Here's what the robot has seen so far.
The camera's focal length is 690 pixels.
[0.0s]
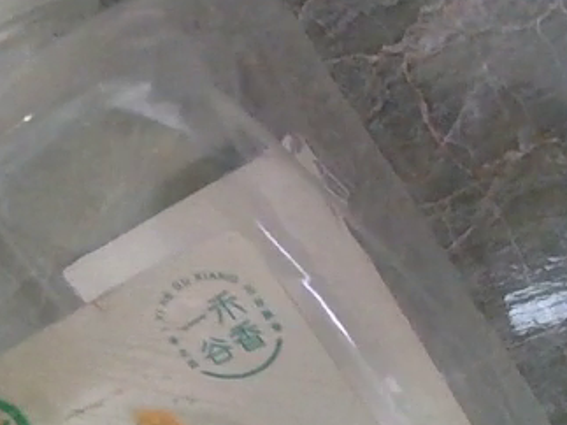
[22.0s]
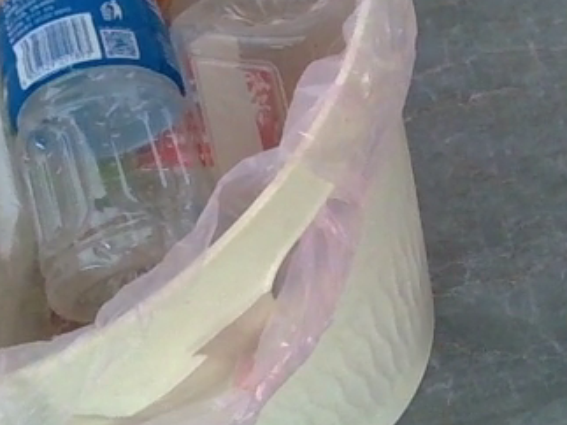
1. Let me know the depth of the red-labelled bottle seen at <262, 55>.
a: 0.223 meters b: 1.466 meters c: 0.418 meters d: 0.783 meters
a
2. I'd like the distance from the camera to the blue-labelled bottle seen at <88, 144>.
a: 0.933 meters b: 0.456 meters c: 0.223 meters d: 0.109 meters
c
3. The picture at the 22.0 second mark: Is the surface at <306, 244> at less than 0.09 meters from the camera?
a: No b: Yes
a
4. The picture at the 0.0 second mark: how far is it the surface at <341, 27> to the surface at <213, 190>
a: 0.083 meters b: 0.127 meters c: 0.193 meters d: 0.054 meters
d
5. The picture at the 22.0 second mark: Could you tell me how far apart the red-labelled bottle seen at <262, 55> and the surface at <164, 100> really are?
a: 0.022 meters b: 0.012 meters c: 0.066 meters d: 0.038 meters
d
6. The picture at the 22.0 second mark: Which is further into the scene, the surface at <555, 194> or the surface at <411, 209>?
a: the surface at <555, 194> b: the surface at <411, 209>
a
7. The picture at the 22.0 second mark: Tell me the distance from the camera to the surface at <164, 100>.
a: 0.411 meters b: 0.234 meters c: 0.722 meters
b
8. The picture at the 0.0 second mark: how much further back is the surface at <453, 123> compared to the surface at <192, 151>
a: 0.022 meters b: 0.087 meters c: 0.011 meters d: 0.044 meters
d
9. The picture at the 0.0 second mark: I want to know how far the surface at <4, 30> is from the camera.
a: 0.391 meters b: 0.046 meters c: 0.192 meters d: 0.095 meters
d
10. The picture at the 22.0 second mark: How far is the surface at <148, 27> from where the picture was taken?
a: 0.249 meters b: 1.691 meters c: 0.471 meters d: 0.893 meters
a
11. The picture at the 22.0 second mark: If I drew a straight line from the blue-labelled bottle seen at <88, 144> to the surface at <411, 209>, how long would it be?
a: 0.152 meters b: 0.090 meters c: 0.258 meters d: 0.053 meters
a
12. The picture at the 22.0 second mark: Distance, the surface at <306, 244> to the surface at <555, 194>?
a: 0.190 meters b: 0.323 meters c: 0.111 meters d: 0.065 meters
b
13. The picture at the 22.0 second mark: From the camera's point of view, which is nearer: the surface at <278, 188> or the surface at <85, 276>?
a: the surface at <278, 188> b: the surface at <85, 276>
a
